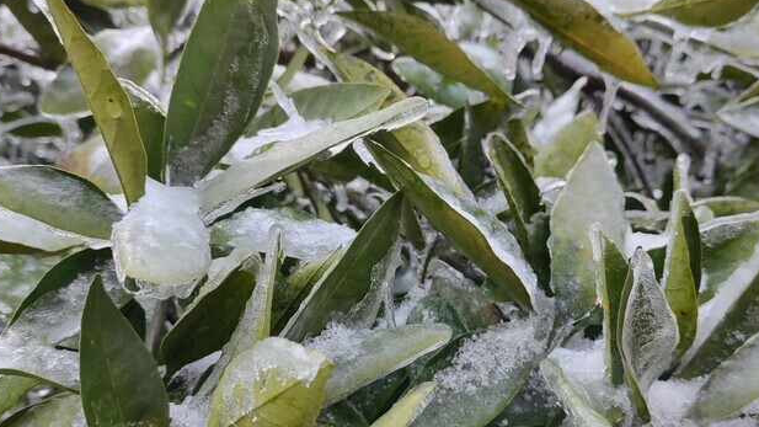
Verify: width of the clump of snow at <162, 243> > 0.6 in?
Yes
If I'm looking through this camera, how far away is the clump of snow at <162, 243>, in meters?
0.280 m
